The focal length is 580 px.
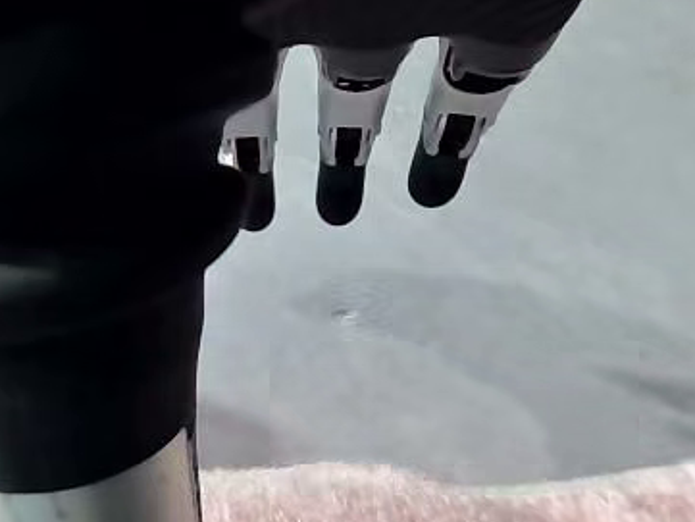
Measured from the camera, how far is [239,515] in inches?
6.59

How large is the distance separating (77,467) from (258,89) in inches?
1.65

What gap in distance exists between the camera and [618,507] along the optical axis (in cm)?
19.9

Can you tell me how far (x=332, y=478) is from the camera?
17.7 cm

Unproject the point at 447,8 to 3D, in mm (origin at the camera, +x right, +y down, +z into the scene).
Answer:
(12, -30, 78)

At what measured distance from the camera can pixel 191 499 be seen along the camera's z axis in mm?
69

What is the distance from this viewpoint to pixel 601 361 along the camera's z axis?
210 millimetres

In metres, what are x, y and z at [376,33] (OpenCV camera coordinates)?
(0.003, -0.029, 0.080)

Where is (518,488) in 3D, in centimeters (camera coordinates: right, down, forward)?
(5.5, 7.4, 19.2)

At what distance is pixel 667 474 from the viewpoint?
0.675ft

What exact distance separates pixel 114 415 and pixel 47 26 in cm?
3.5

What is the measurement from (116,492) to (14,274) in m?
0.03

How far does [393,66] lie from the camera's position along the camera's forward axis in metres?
0.12

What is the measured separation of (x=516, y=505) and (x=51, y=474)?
0.559 ft

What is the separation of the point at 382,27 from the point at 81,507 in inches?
2.65

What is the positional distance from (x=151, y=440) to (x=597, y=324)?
187 millimetres

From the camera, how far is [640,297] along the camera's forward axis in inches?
8.65

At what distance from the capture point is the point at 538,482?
0.637 ft
